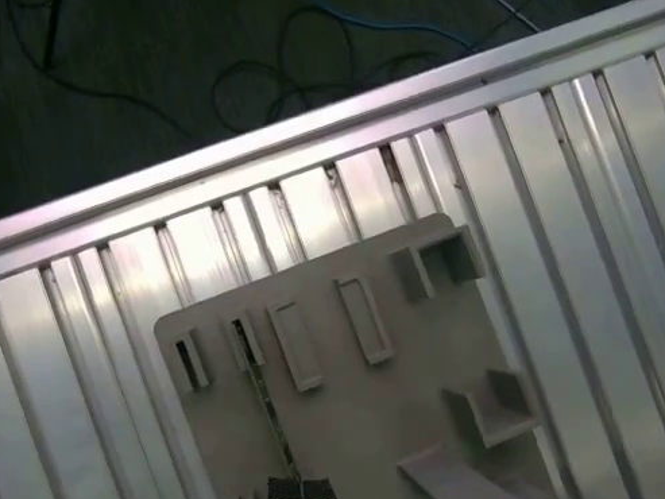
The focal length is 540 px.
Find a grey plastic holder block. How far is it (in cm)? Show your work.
Pixel: (328, 363)
Endpoints: (207, 471), (503, 357)
Apparent size = √((503 - 207)² + (471 - 357)²) = 317 px
True size ≈ 20.6 cm
Distance from the camera = focal length × true size / apparent size = 540 × 20.6 / 317 = 35.1 cm
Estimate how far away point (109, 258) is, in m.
0.357
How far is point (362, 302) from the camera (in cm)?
33.8
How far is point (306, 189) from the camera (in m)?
0.356
